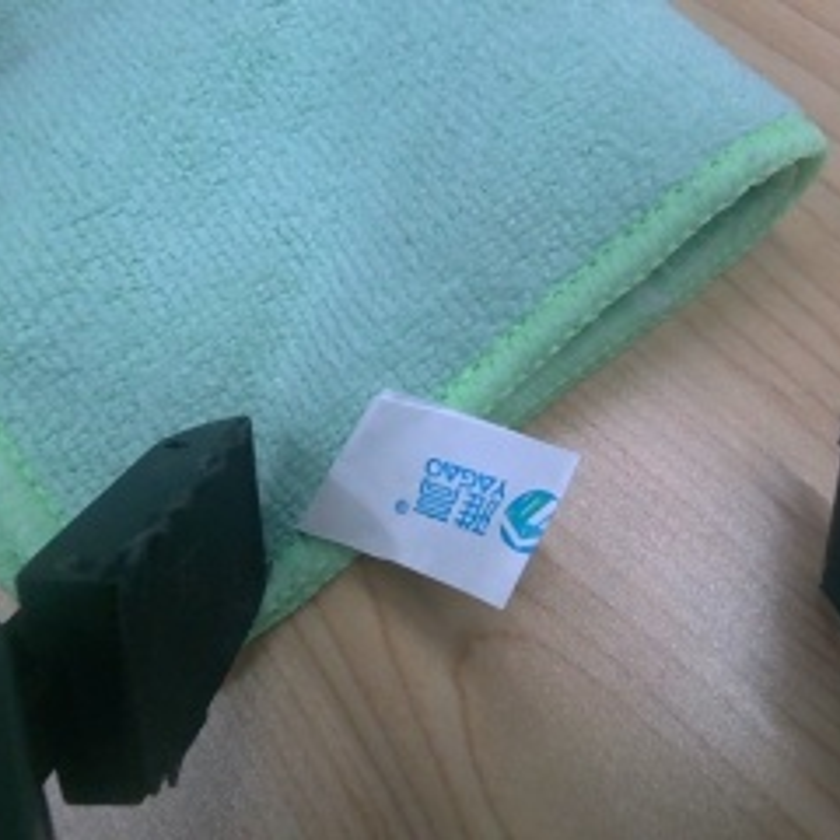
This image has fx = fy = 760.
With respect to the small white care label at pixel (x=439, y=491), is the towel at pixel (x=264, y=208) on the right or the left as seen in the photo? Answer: left
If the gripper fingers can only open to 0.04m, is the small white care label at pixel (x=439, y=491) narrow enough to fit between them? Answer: yes
